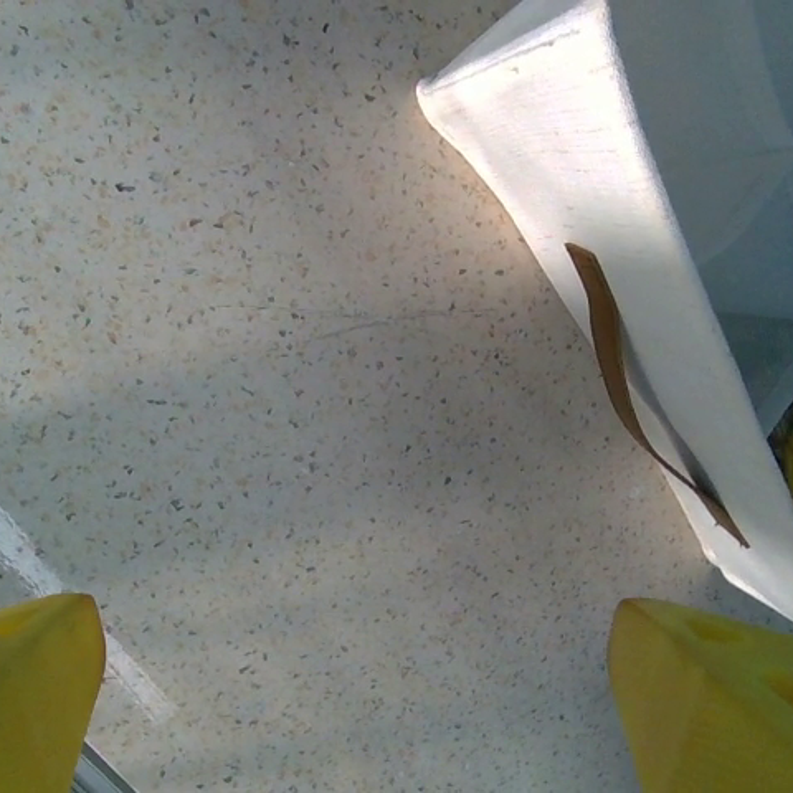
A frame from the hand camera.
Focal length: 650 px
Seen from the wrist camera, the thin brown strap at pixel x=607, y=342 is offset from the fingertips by 4.0 inches right.
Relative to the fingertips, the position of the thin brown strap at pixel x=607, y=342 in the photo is higher.
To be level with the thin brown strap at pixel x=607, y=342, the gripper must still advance 6.9 inches.
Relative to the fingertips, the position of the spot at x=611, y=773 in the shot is lower.
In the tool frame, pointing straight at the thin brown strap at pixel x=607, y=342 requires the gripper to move down.
